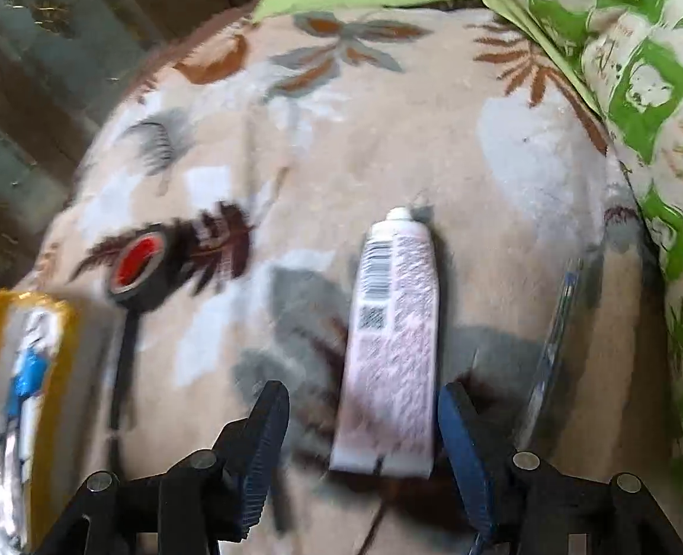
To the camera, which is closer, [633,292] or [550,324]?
[633,292]

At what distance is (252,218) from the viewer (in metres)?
0.20

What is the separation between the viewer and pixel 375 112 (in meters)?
0.20

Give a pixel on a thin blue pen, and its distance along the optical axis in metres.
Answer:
[553, 350], 0.114 metres

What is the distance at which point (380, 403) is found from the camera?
126 mm

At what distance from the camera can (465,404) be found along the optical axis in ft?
0.32

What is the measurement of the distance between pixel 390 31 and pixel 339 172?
135 mm

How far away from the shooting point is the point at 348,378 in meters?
0.13

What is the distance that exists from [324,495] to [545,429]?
0.09 metres

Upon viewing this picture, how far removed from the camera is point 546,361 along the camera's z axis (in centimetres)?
11.4

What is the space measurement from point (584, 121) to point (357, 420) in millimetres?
174

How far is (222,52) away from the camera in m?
0.33

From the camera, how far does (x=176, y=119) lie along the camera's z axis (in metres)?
0.32

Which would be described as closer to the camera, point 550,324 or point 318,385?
point 550,324

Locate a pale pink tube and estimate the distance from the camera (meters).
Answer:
[390,350], 0.131 meters

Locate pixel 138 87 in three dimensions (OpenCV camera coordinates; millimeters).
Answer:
(-343, -324, 486)

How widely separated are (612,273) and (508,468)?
0.265 ft

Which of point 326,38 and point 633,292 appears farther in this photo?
point 326,38

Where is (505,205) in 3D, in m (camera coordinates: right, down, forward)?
(0.071, -0.033, 0.146)
